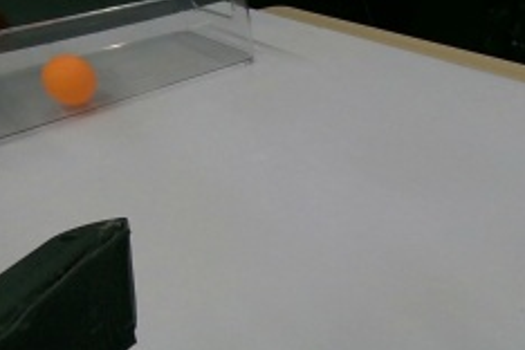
Q: Set the gripper width for the small orange ball at pixel (70,79): how wide is it?
A: 0.040 metres
Q: distance camera the small orange ball at pixel (70,79)
A: 0.383 metres
